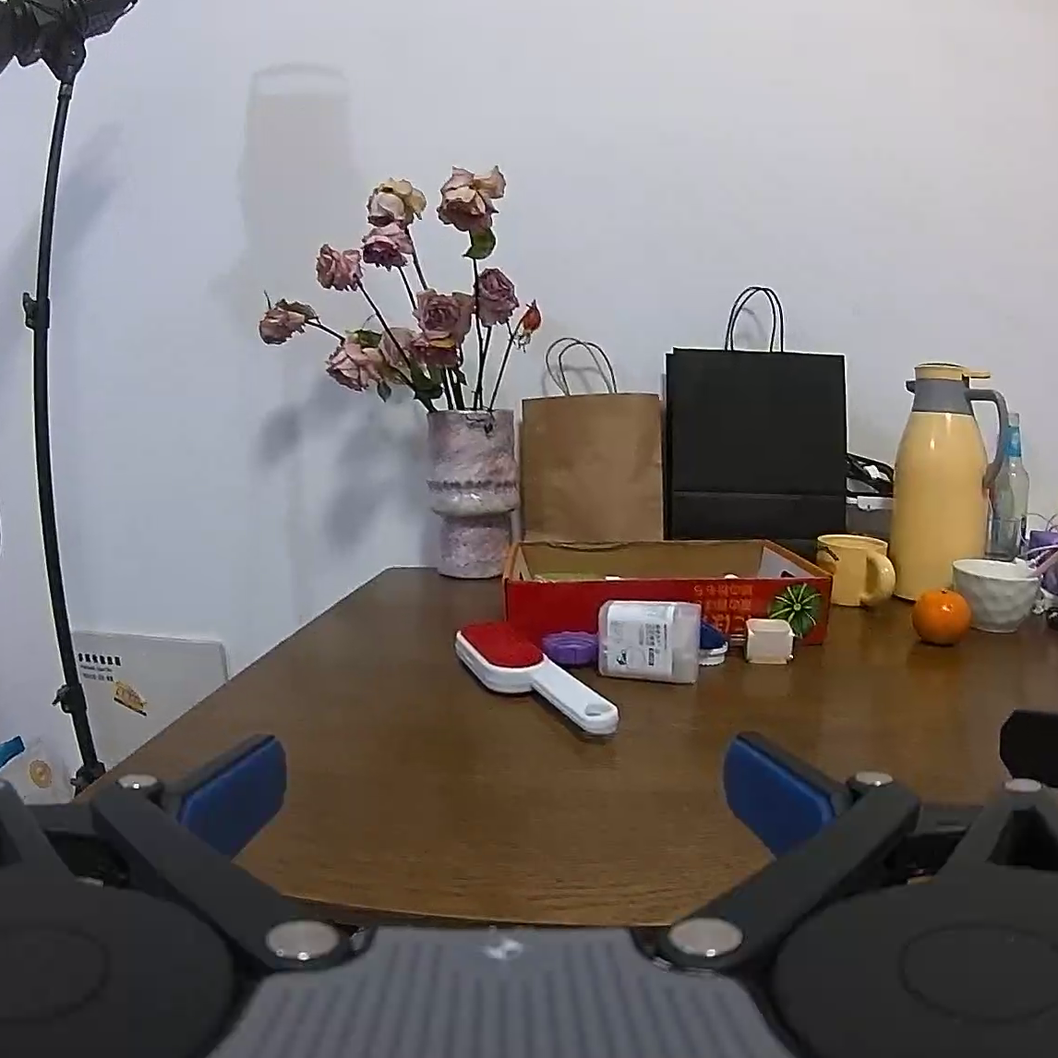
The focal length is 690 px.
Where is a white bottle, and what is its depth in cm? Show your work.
Location: (647, 639)
Endpoints: (599, 640), (699, 642)
Span in pixels = √((699 - 599)² + (642 - 640)²) = 100 px
Real span ≈ 8.4 cm
Depth = focal length · real span / span in pixels = 690 · 8.4 / 100 = 58.0 cm
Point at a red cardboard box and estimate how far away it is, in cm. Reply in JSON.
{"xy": [555, 584], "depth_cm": 64.7}
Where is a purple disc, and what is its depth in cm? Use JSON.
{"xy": [565, 647], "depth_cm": 61.2}
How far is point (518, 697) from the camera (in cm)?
55.0
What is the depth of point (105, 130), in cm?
103.5
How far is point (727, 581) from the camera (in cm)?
63.7
